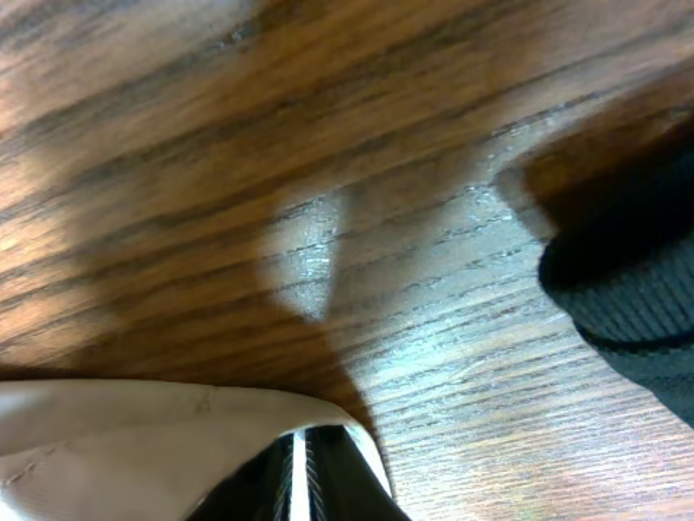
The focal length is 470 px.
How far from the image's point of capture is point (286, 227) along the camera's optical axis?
0.212 ft

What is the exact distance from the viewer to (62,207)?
0.061m

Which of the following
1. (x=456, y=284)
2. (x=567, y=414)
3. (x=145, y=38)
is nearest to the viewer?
(x=145, y=38)

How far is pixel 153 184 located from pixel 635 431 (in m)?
0.104

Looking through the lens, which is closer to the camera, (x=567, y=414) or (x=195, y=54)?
(x=195, y=54)

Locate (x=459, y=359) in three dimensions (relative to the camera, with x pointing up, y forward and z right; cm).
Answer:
(-1.7, 8.5, 1.9)

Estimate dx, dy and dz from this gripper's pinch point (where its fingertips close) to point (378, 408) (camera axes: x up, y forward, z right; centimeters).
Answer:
(0.5, 0.1, 1.6)

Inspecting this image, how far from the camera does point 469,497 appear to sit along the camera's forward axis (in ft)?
0.403

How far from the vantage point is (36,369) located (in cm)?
8.5

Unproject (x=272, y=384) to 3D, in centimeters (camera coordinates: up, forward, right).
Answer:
(-2.4, 8.9, -1.4)

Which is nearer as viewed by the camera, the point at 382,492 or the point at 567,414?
the point at 382,492

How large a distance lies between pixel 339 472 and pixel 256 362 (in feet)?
0.088

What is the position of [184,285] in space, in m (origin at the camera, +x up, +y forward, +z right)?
(-0.004, 0.072, -0.026)

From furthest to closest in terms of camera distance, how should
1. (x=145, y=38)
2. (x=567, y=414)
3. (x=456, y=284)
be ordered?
(x=567, y=414), (x=456, y=284), (x=145, y=38)

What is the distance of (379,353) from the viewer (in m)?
0.083

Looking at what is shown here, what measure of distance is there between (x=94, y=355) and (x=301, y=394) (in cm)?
4.0

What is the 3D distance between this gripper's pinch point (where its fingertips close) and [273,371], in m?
0.016

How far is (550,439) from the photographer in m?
0.104

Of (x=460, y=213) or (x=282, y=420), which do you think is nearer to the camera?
(x=460, y=213)

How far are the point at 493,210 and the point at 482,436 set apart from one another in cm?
5.9

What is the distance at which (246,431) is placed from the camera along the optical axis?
3.39 inches

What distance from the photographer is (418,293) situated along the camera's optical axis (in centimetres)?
7.4

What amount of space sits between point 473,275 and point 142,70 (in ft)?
0.171

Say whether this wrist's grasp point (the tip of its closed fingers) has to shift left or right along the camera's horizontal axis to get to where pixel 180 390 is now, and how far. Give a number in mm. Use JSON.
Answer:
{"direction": "left", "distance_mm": 22}

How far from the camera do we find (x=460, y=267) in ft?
0.231

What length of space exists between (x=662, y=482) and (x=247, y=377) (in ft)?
0.331
